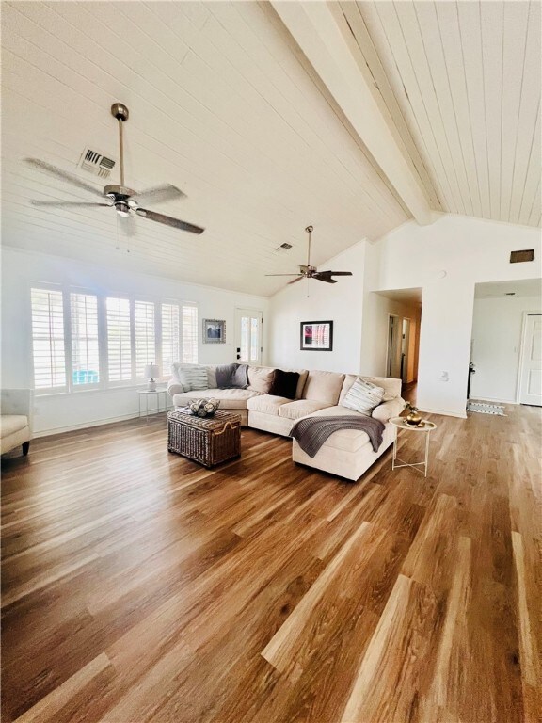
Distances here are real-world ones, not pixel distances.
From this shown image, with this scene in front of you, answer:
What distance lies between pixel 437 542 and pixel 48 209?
193 inches

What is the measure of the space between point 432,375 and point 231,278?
14.5ft

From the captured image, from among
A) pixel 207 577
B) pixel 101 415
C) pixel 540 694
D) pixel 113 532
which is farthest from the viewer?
pixel 101 415

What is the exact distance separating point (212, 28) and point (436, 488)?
4.12 metres

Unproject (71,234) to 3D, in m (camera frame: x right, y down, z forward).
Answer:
(-2.58, -1.64, 3.68)

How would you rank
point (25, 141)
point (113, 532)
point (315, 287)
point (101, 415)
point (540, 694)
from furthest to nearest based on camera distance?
point (315, 287), point (101, 415), point (25, 141), point (113, 532), point (540, 694)

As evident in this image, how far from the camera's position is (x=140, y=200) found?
7.49ft

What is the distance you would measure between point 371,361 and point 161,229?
4752 millimetres

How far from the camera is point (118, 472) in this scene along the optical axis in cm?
296

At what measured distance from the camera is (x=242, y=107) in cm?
260

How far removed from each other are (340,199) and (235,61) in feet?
8.05

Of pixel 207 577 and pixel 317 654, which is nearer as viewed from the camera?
pixel 317 654

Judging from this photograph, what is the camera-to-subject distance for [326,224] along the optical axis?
193 inches

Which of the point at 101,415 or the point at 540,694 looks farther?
the point at 101,415

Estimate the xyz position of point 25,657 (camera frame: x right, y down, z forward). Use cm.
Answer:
(-107, 130, 124)

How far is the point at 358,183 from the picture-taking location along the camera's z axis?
4012mm

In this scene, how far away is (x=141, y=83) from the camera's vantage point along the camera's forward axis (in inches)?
86.6

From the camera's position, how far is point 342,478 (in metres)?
2.89

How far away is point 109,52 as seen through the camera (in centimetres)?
198

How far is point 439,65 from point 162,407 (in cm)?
551

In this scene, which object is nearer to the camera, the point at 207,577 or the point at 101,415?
the point at 207,577

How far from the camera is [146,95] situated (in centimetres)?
229

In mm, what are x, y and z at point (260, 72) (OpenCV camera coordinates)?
(-89, -2376, 2342)
